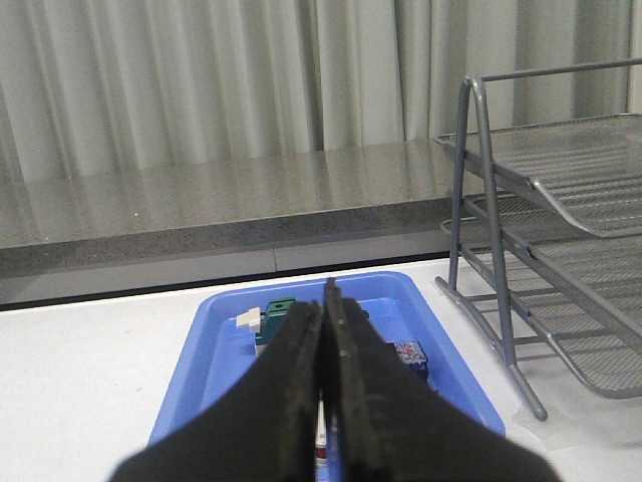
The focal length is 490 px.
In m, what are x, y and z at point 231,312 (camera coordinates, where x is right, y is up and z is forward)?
(-0.115, -0.119, 0.625)

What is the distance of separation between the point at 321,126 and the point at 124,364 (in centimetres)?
92.7

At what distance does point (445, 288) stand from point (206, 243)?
35.0 centimetres

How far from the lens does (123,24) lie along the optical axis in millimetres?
1236

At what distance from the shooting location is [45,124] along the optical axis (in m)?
1.29

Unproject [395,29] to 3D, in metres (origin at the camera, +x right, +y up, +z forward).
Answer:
(0.189, 0.483, 1.264)

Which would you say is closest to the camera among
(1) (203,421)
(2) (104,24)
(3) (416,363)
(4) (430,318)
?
(1) (203,421)

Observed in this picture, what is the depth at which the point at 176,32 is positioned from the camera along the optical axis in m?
1.24

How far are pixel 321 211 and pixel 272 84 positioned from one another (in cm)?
69.5

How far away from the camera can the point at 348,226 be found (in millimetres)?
737

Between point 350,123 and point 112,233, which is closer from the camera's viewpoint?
point 112,233

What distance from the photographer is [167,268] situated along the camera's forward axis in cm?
74.3

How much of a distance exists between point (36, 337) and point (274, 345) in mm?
673

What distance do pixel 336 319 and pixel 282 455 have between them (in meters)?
0.04

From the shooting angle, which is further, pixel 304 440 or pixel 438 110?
pixel 438 110

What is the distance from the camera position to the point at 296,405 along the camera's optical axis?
7.3 cm

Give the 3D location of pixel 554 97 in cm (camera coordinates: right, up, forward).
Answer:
(63.1, 32.8, 134.8)

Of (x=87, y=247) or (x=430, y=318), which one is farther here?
(x=87, y=247)

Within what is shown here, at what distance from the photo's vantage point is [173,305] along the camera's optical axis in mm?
691

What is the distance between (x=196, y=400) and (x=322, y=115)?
0.99 meters

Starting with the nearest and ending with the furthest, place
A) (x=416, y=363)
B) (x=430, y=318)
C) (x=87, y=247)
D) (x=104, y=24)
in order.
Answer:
1. (x=416, y=363)
2. (x=430, y=318)
3. (x=87, y=247)
4. (x=104, y=24)

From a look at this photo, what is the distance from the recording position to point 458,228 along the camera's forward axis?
57.2 centimetres

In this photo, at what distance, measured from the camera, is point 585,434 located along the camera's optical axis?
38.2 cm
